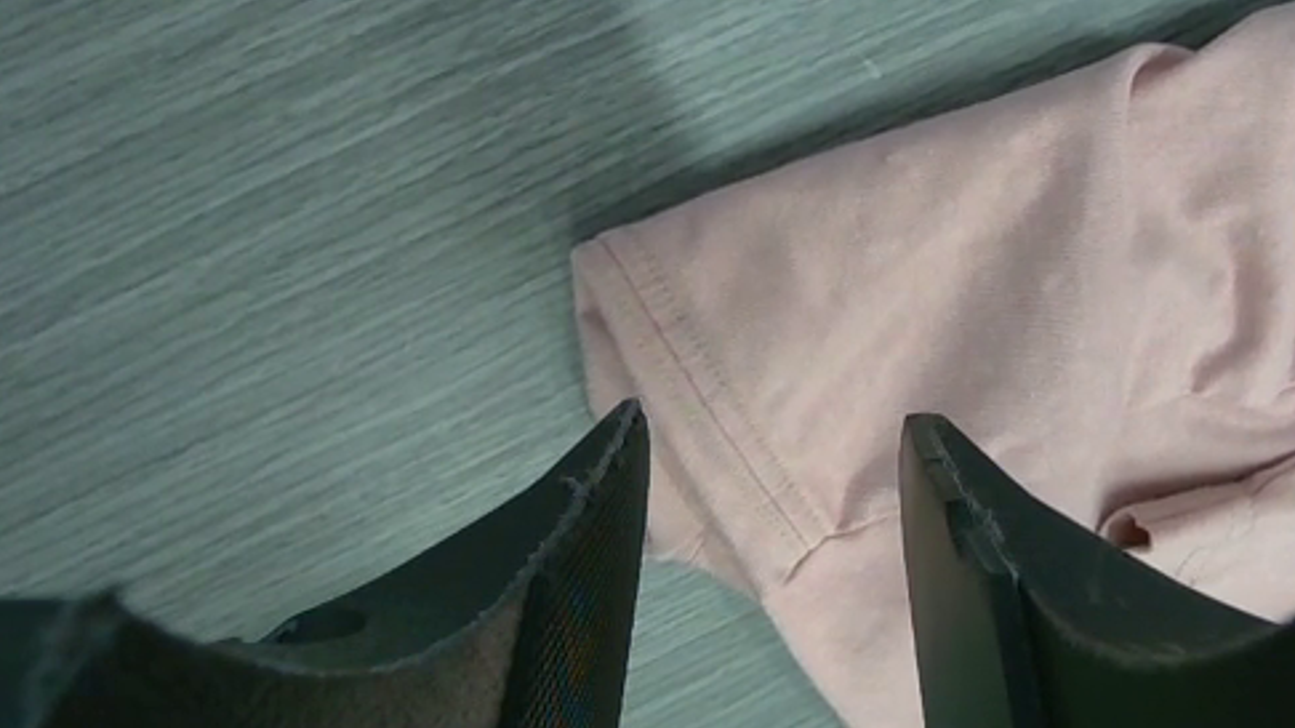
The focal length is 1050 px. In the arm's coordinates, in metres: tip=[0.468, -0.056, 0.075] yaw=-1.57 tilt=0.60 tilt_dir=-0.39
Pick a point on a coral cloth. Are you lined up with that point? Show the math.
Coral cloth: at (1285, 297)
Spot straight below the gripper: (729, 335)
Gap right in the picture: about 0.115 m
Gap up in the picture: about -0.004 m
Picture right, in the arm's axes = (cos(yaw), sin(yaw)) = (cos(-1.57), sin(-1.57)) = (0.001, -1.000)
Picture up, in the arm's axes = (-sin(yaw), cos(yaw)) = (1.000, 0.001)
Move = gap right * picture right + gap up * picture up = 0.115 * (0.001, -1.000) + (-0.004) * (1.000, 0.001) = (-0.004, -0.115) m
Target = tip + move = (0.468, -0.056) + (-0.004, -0.115) = (0.464, -0.171) m
Length of the move = sqrt((-0.004)^2 + (-0.115)^2) = 0.115 m
Lined up (within 0.02 m)? 0.115 >= 0.02, so no
